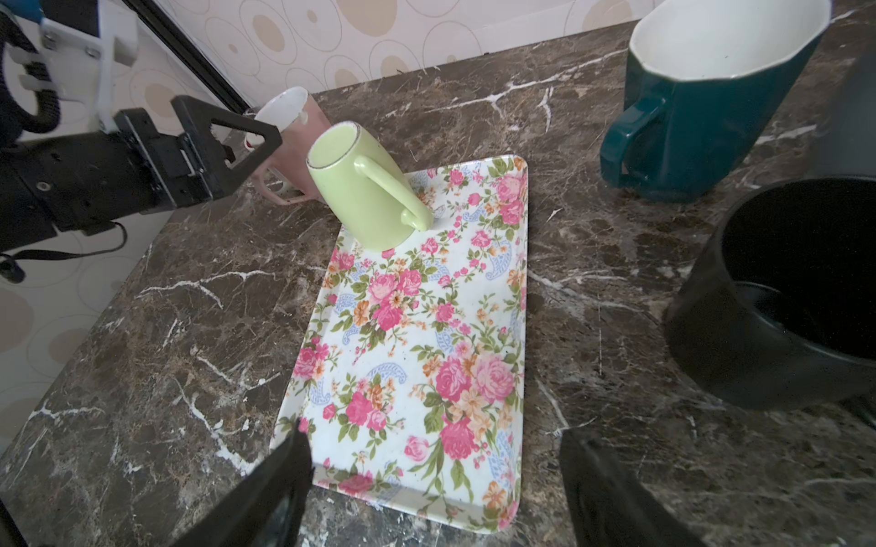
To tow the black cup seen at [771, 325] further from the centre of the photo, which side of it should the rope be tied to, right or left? right
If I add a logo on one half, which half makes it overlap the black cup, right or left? right
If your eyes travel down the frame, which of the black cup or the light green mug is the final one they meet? the black cup
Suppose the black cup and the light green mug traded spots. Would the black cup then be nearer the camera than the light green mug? no
